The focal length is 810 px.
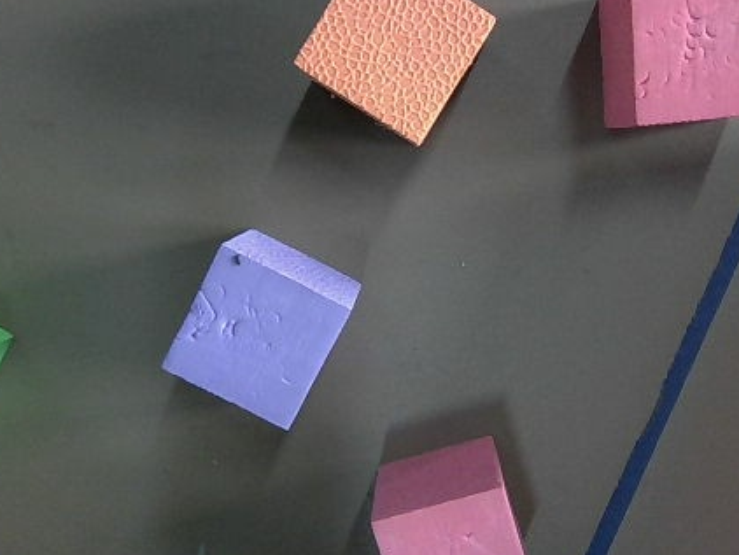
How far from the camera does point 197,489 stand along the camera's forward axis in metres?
0.420

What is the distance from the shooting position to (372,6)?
12.59 inches

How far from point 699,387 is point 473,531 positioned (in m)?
0.136

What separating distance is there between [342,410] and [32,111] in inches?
8.20

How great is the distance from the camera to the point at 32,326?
0.413 metres

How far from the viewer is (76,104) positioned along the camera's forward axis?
39.4cm

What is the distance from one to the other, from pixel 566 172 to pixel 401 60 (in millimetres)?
108

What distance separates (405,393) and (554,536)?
0.106 metres

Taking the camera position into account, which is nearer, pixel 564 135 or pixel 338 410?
pixel 564 135

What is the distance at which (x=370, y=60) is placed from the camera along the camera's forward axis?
0.322 m

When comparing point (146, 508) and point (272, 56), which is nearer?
point (272, 56)

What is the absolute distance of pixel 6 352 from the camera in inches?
16.39

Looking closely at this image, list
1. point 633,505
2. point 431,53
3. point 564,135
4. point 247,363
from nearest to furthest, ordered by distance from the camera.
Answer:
point 431,53
point 247,363
point 564,135
point 633,505

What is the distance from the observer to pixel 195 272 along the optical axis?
0.403 metres

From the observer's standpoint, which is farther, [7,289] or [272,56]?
[7,289]

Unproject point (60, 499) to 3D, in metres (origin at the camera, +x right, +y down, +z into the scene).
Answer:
(-0.155, 0.112, 0.426)

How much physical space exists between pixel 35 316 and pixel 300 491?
157mm

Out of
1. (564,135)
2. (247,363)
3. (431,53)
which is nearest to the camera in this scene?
(431,53)

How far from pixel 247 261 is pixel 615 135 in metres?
0.182

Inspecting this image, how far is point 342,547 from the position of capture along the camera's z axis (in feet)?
1.377

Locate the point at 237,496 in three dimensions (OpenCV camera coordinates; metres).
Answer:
(-0.066, 0.110, 0.419)

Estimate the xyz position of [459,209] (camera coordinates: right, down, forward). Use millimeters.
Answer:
(44, -33, 389)

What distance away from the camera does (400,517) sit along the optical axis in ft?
1.163
